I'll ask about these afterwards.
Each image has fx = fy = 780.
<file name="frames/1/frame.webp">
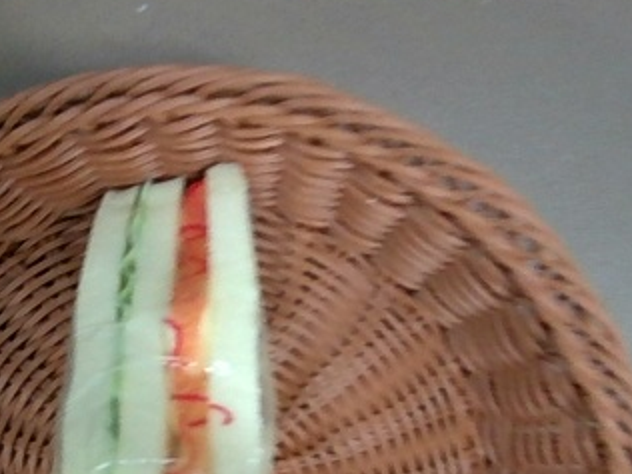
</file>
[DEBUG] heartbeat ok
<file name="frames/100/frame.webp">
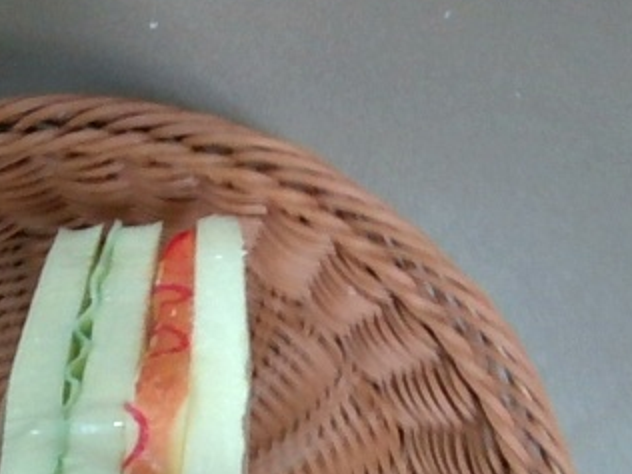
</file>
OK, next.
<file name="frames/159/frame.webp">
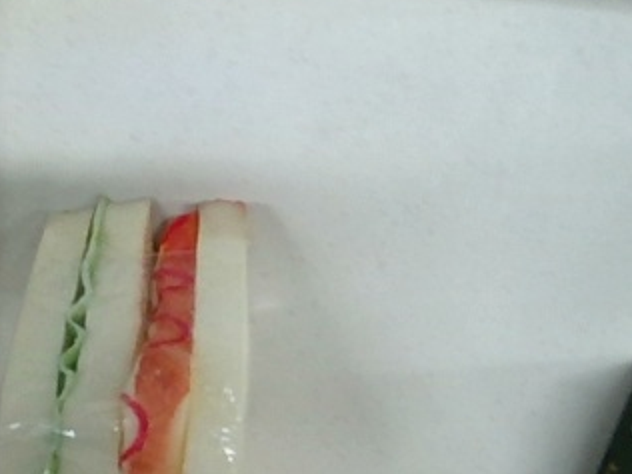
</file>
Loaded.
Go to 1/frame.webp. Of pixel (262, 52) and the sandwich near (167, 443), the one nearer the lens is the sandwich near (167, 443).
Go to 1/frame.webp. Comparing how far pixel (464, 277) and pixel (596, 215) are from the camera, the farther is pixel (596, 215).
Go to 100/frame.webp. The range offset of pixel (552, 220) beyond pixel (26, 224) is 1.8 inches.
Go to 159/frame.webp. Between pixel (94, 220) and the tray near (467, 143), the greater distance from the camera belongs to the tray near (467, 143).
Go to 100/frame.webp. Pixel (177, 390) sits 5.4 inches from the camera.
